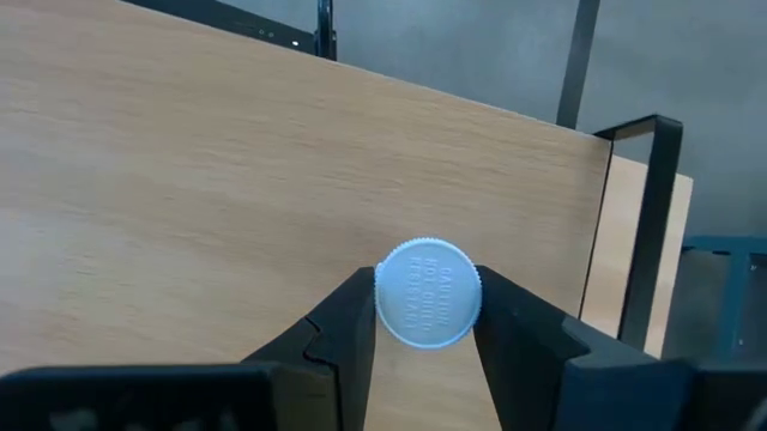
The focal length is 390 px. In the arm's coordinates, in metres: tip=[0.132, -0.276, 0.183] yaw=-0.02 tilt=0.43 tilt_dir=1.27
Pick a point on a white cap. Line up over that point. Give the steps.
White cap: at (427, 277)
Where the gripper would land: (428, 282)
Error right in the picture ~ -0.004 m
Error up in the picture ~ 0.003 m
Picture right, in the arm's axes = (cos(yaw), sin(yaw)) = (cos(-0.02), sin(-0.02)) = (1.000, -0.020)
Picture up, in the arm's axes = (-sin(yaw), cos(yaw)) = (0.020, 1.000)
Move = error right * picture right + error up * picture up = -0.004 * (1.000, -0.020) + 0.003 * (0.020, 1.000) = (-0.004, 0.003) m
New position = tip + move = (0.132, -0.276) + (-0.004, 0.003) = (0.128, -0.273) m
Distance to move = sqrt((-0.004)**2 + 0.003**2) = 0.005 m
Lined up before moving (within 0.02 m)? 0.005 < 0.02, so yes
